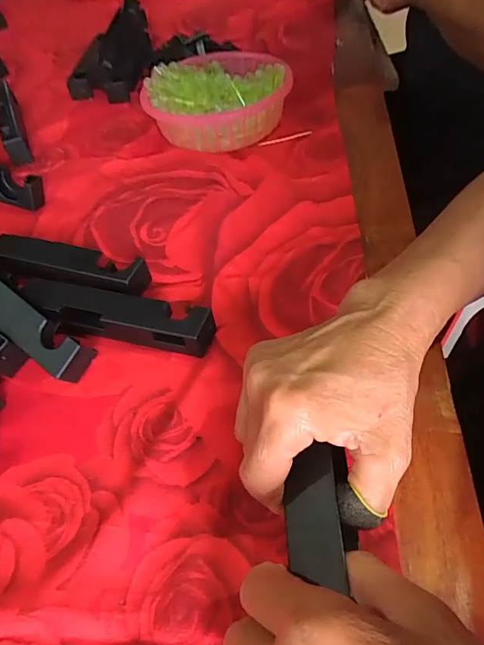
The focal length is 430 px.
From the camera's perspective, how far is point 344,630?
0.409 ft

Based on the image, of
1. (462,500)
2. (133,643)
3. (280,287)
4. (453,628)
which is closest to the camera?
(453,628)

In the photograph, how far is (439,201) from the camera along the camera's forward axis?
67.6 centimetres

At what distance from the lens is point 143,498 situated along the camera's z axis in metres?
0.243

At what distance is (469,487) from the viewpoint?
23.5cm

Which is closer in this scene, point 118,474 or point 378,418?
point 378,418

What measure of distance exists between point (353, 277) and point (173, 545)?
252 millimetres

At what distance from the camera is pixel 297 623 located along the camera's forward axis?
129 millimetres

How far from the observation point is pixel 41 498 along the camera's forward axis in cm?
25.6

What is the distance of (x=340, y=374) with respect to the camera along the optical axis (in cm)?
20.1

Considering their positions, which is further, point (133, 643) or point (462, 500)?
point (462, 500)

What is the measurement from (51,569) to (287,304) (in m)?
0.243

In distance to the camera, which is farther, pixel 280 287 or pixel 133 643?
pixel 280 287

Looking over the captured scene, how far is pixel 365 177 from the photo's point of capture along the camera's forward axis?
494mm

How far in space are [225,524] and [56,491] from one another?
0.363 ft

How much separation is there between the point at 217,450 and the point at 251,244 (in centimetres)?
21.1

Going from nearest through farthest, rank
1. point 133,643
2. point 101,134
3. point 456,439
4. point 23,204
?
point 133,643 < point 456,439 < point 23,204 < point 101,134

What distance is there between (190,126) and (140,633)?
46.6 centimetres

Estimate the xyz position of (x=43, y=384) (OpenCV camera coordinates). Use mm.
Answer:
(-146, 50, 321)

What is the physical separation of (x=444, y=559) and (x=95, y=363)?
26.5 centimetres

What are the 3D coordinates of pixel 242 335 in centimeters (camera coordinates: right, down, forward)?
(0.1, 1.4, 32.9)

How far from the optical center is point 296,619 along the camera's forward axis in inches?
5.13

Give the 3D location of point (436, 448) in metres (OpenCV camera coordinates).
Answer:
(0.121, 0.080, 0.254)
